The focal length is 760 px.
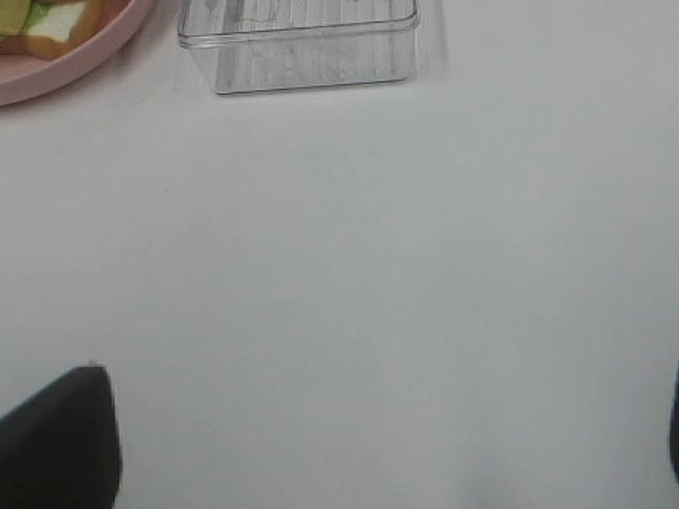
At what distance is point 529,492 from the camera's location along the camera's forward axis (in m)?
0.311

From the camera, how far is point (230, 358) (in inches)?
14.11

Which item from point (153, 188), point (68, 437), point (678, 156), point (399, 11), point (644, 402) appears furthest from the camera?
point (399, 11)

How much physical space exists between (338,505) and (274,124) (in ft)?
0.688

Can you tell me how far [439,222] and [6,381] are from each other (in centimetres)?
21.6

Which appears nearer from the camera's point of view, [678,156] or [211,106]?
[678,156]

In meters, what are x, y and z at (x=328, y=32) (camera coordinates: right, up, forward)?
(-0.006, 0.116, 0.396)

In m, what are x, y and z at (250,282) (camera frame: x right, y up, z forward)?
(-0.043, -0.013, 0.378)

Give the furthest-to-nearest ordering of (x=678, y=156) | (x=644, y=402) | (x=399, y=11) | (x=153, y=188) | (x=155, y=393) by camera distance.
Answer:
1. (x=399, y=11)
2. (x=153, y=188)
3. (x=678, y=156)
4. (x=155, y=393)
5. (x=644, y=402)

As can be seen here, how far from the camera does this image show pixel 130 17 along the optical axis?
457 mm

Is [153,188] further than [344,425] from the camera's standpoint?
Yes

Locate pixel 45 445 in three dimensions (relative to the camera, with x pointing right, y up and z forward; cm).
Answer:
(-3.7, -2.4, 10.1)

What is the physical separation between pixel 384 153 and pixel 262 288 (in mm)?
99

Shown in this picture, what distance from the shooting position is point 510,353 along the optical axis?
13.42 inches

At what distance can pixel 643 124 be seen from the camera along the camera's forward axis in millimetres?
395

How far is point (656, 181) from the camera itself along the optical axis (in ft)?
1.234

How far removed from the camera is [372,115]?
1.388 ft

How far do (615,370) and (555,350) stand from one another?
2.6 centimetres

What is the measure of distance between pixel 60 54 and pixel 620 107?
0.327m

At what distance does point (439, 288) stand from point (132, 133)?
20.0 cm

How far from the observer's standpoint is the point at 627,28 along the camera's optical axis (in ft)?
1.416

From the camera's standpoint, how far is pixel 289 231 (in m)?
0.390

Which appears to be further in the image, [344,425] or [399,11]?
[399,11]
